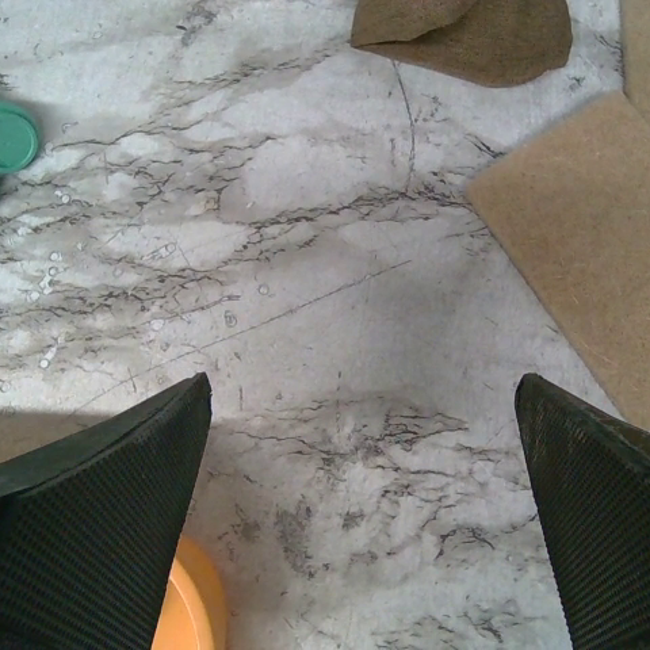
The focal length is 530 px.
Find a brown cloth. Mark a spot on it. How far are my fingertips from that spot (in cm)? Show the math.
Where the fingertips would meet: at (350, 392), depth ≈ 14.9 cm
Brown cloth: at (496, 44), depth ≈ 27.3 cm
Ahead = object depth - fingertip depth = 27.3 - 14.9 = 12.4 cm
Right of the fingertips ≈ 7.0 cm
Down from the fingertips ≈ -16.5 cm
Straight-line distance = √(ahead² + right² + down²) = √(12.4² + 7.0² + (-16.5)²) = 21.8 cm
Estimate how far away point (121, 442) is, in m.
0.097
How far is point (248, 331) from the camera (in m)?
0.262
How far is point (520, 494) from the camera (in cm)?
24.4
